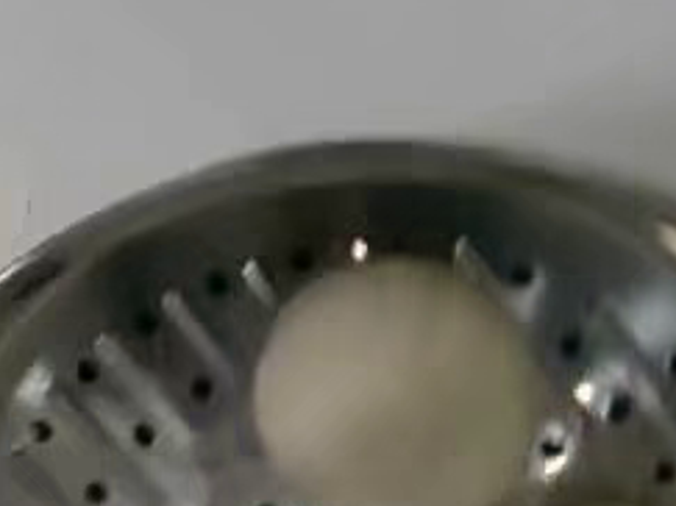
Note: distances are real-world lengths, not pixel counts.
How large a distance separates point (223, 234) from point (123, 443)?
0.072 meters

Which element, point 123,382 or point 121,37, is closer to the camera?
point 123,382

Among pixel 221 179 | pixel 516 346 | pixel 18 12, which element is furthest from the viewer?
pixel 18 12

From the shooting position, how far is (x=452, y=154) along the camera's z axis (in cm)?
19.2

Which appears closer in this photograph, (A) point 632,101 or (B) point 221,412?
(B) point 221,412

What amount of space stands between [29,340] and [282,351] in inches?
2.93

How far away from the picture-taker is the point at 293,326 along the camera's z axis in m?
0.246

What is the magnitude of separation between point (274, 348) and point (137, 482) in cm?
6.6

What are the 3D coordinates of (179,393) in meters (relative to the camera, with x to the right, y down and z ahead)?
(-0.048, 0.042, 0.267)

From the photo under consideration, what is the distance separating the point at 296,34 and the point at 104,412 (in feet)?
0.648

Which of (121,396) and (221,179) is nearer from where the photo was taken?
(221,179)

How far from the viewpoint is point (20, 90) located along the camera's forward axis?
1.284 feet

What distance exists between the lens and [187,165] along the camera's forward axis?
399mm

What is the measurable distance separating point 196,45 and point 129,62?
2.9 cm

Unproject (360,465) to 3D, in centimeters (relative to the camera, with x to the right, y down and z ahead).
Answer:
(0.6, 5.6, 23.4)

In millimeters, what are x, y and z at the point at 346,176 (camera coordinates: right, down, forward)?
(1, -15, 193)

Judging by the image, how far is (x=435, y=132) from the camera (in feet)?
1.329

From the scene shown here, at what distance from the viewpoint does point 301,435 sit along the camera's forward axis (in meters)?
0.237

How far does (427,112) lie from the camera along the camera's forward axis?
404 mm

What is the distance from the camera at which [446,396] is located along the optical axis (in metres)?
0.230

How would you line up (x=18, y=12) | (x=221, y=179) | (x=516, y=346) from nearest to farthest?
(x=221, y=179)
(x=516, y=346)
(x=18, y=12)

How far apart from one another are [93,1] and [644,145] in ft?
0.803

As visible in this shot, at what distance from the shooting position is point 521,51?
1.326 feet
